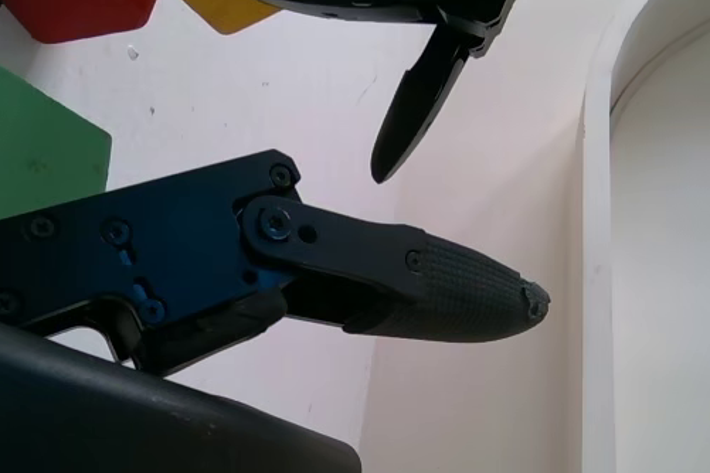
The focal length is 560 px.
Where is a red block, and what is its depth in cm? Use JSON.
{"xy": [63, 6], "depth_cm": 18.0}
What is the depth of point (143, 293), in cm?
8.3
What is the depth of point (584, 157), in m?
0.79
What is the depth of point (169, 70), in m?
0.27
